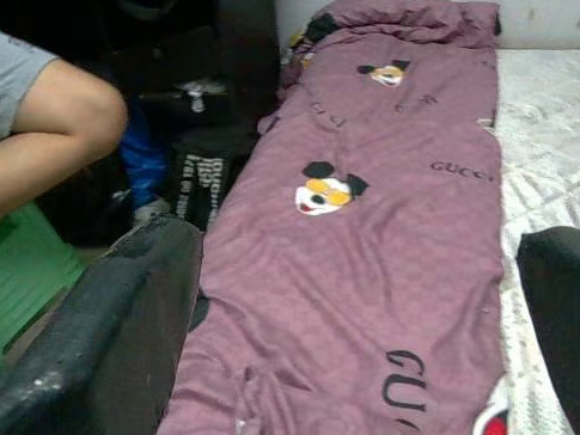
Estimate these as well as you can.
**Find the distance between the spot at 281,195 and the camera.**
77.2 centimetres

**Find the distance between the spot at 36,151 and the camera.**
88.1 centimetres

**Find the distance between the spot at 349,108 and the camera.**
96.5 centimetres

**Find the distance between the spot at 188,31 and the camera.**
106.6 centimetres

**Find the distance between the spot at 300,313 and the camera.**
56.5 centimetres

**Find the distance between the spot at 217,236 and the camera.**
71.6 centimetres

